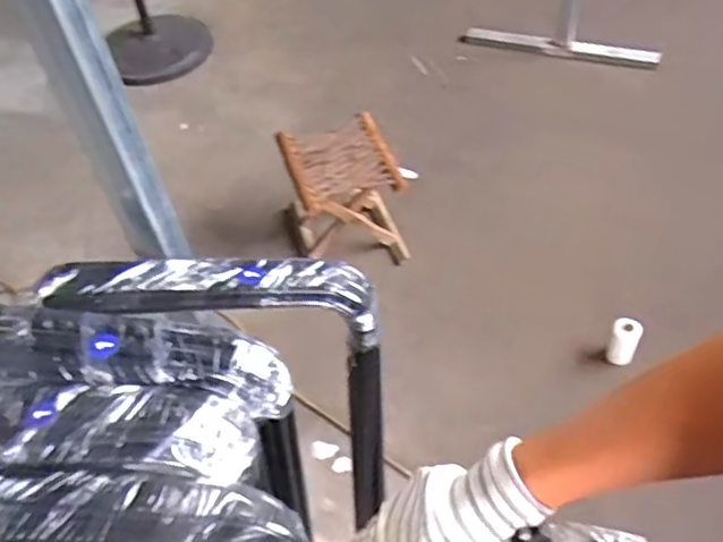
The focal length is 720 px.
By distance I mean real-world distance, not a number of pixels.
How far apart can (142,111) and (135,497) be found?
1.84 meters

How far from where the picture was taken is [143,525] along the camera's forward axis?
0.51m

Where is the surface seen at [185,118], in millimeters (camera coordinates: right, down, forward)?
(-544, -471, 2233)

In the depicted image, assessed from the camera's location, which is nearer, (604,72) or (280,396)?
(280,396)

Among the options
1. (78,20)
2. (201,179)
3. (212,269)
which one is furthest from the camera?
(201,179)

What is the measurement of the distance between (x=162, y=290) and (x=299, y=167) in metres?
1.07

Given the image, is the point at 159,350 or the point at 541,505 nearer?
the point at 541,505

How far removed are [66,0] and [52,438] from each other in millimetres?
318

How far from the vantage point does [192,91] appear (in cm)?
223.0

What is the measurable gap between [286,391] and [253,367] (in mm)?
45

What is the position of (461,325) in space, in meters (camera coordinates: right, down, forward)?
(0.245, 0.134, 1.768)

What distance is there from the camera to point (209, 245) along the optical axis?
5.899 ft

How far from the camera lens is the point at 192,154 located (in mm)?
2264

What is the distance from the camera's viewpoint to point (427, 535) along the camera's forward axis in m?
0.41

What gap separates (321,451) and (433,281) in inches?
21.83

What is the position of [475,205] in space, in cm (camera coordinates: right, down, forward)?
(33.1, -18.9, 210.0)

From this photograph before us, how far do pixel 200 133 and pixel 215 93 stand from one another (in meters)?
0.14

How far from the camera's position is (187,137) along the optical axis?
7.373 feet

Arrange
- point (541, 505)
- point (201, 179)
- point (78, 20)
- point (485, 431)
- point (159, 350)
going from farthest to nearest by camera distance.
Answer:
1. point (201, 179)
2. point (485, 431)
3. point (159, 350)
4. point (78, 20)
5. point (541, 505)

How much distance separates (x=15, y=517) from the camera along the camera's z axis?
1.719 ft

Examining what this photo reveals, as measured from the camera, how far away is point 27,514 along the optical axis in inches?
20.66

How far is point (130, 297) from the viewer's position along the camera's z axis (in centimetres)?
64.3

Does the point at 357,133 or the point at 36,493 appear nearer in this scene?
the point at 36,493
